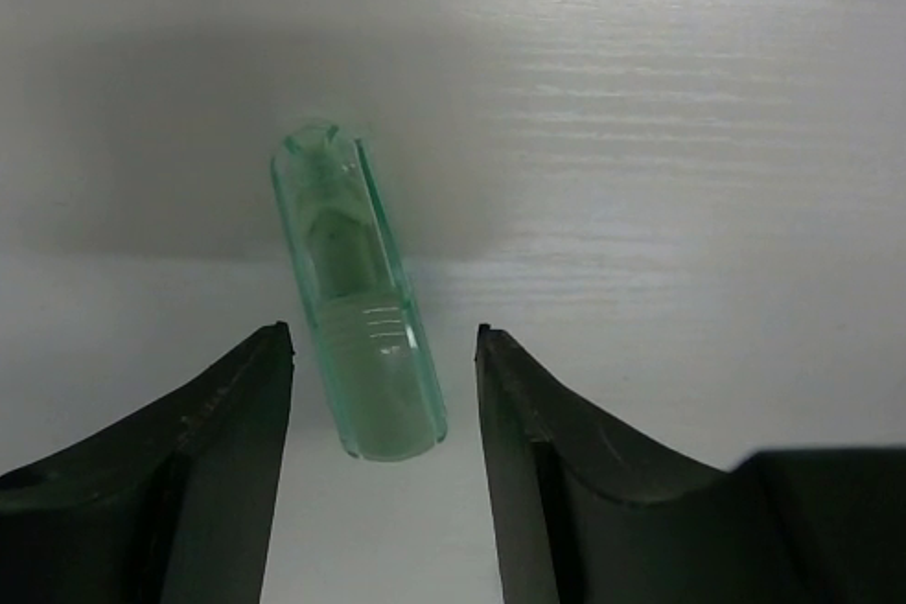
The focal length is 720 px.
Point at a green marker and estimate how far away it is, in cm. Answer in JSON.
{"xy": [356, 293], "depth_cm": 16.0}
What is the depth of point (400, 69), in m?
0.149
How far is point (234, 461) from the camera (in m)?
0.105
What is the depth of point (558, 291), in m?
0.173
